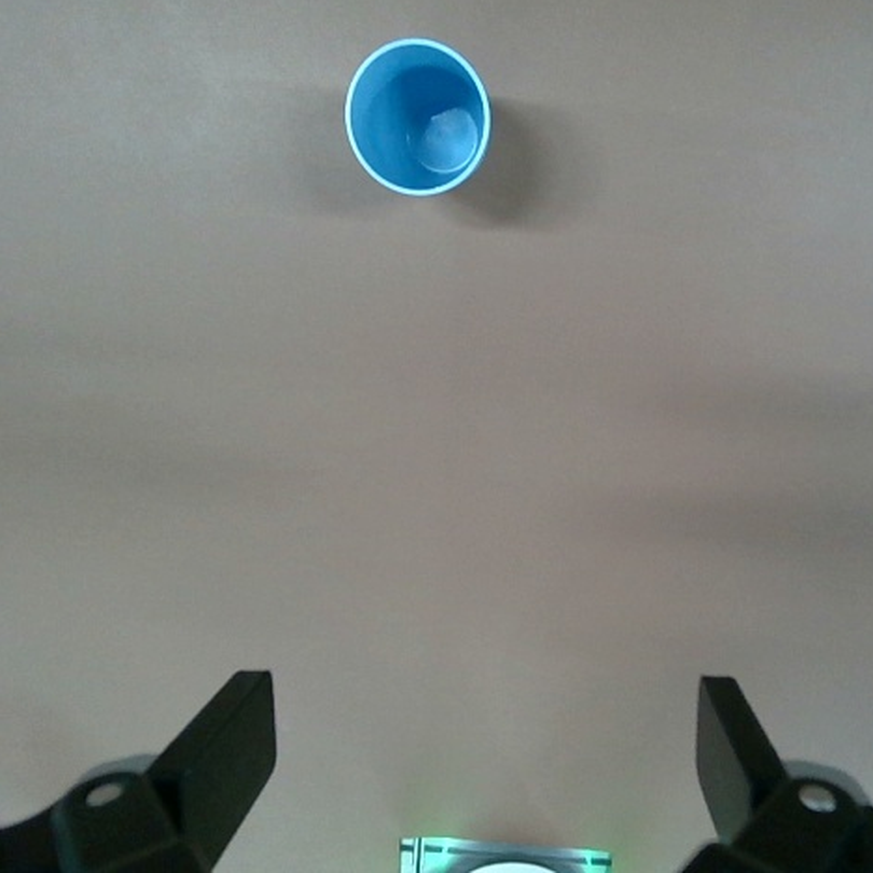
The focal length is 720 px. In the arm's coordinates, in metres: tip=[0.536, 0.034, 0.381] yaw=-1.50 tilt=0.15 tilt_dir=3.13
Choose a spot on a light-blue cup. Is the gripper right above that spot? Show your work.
Light-blue cup: pixel (416, 107)
Spot straight below the gripper: (526, 371)
Offset right in the picture ~ -0.070 m
Offset up in the picture ~ 0.181 m
Picture right, in the arm's axes = (cos(yaw), sin(yaw)) = (cos(-1.50), sin(-1.50)) = (0.071, -0.997)
Picture up, in the arm's axes = (-sin(yaw), cos(yaw)) = (0.997, 0.071)
Move = offset right * picture right + offset up * picture up = -0.070 * (0.071, -0.997) + 0.181 * (0.997, 0.071) = (0.175, 0.083) m
New position = tip + move = (0.536, 0.034) + (0.175, 0.083) = (0.711, 0.117) m
Distance to move = sqrt(0.175**2 + 0.083**2) = 0.194 m
Lined up (within 0.02 m)? 0.194 >= 0.02, so no
